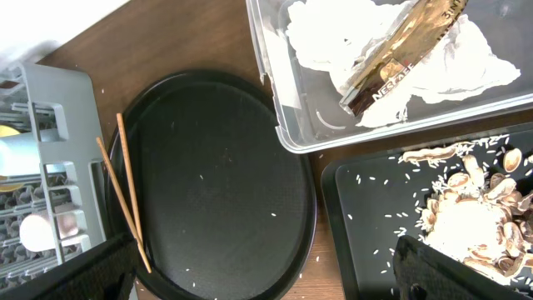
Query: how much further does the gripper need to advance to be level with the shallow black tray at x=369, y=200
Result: ~187mm
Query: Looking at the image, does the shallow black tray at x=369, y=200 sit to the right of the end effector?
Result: Yes
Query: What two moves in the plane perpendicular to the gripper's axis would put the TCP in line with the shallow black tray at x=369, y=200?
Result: 120mm to the right, 111mm down
